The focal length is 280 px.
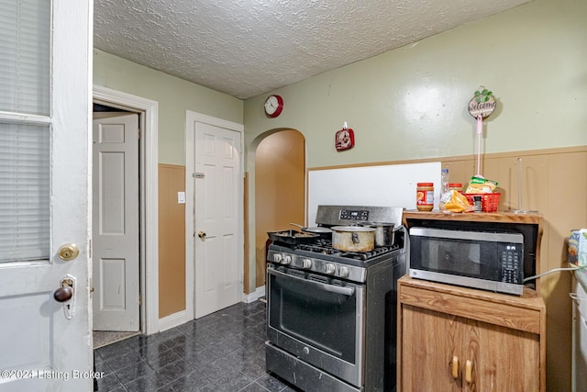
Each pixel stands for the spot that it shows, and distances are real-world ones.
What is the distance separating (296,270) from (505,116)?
1.62 metres

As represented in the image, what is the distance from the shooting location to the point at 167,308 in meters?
2.68

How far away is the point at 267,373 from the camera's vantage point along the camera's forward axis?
2.02m

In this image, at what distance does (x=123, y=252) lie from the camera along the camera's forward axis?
2.59 meters

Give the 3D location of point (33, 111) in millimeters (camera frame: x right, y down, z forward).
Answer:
(-953, -309, 1028)

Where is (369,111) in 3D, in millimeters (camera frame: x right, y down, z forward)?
(624, -696, 2312)

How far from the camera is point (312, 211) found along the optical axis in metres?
2.66

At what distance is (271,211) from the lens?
3.70m

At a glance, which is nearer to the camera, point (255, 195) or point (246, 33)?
point (246, 33)

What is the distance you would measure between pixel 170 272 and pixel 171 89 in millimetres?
1757

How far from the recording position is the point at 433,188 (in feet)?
5.85

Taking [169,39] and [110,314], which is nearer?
[169,39]

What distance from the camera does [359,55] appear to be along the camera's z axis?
2.28 m

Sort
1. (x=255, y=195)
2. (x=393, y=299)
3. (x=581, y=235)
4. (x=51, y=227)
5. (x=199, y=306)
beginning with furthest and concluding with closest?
(x=255, y=195) → (x=199, y=306) → (x=393, y=299) → (x=581, y=235) → (x=51, y=227)

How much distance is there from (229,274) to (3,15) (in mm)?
2728

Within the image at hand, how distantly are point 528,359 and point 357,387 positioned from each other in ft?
2.70

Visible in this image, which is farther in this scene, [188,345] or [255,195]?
[255,195]

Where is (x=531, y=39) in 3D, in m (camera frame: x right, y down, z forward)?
(1.40, -0.92, 1.65)

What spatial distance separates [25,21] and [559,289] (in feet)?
9.11

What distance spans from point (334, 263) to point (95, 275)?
7.54 ft

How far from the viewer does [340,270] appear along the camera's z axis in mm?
1605

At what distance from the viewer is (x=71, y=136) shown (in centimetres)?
105

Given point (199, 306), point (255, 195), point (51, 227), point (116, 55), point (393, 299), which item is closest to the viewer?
point (51, 227)
